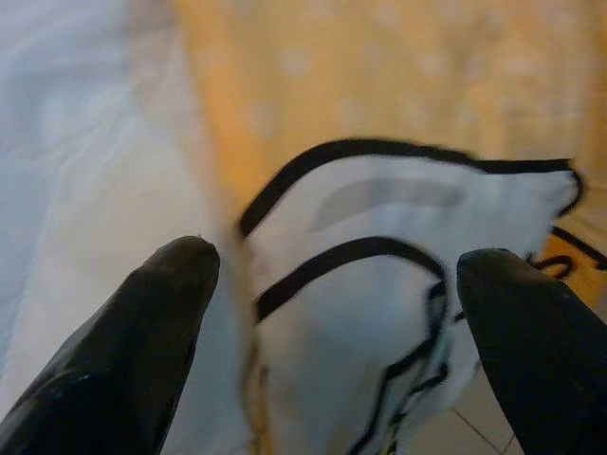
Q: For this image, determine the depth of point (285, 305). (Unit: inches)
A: 4.8
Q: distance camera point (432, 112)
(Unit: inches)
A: 6.1
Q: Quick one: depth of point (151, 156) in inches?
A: 5.2
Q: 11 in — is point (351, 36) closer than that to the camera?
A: Yes
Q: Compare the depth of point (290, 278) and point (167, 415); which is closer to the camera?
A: point (167, 415)
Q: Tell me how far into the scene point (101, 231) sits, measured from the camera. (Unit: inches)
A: 4.8
